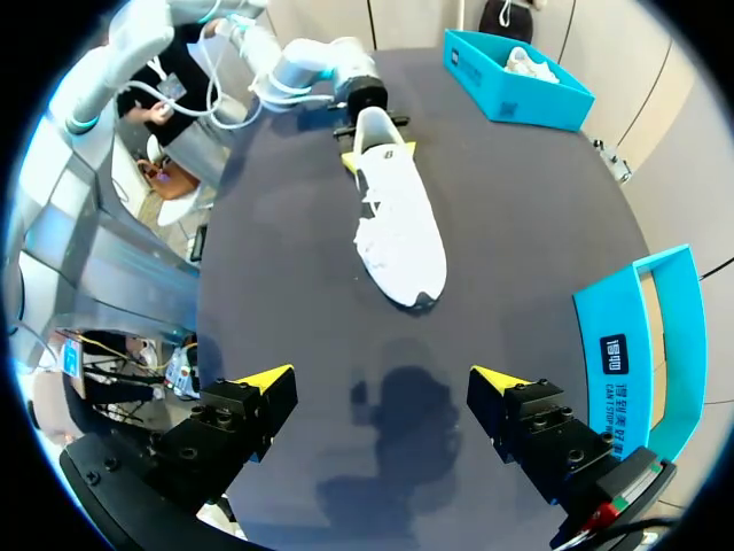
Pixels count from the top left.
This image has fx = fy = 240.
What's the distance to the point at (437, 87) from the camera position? about 47 cm
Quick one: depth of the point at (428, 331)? about 31 cm
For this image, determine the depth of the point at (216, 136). about 85 cm
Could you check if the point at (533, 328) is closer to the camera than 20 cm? no
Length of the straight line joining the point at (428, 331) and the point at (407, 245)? about 12 cm
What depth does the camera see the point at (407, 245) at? about 27 cm
